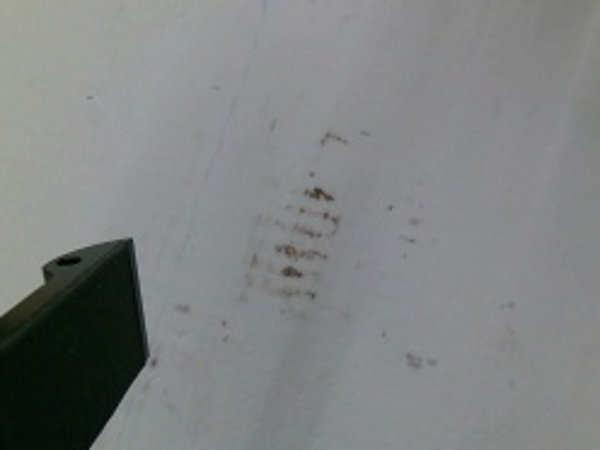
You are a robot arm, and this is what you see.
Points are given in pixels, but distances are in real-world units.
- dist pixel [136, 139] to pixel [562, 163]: 24.0 cm.
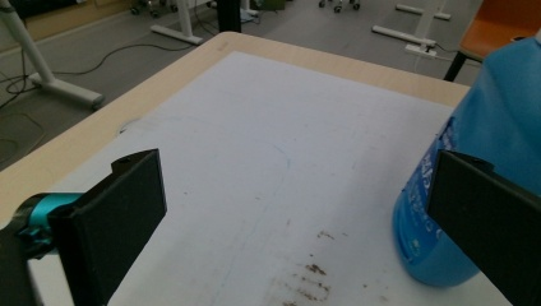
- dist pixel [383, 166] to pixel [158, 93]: 34.5 cm.
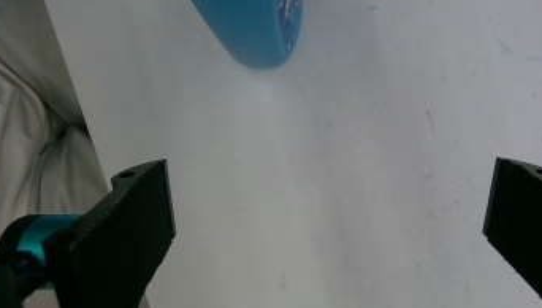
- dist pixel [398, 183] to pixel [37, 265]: 22.3 cm.
